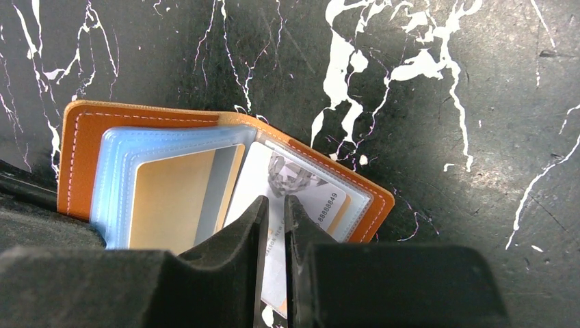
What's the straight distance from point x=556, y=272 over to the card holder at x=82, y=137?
7.5 in
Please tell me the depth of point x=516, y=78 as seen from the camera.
4.2 in
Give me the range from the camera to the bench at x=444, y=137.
4.8 in
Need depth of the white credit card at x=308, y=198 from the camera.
5.8 in
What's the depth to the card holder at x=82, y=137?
3.9 in
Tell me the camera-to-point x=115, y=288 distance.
1.2 in
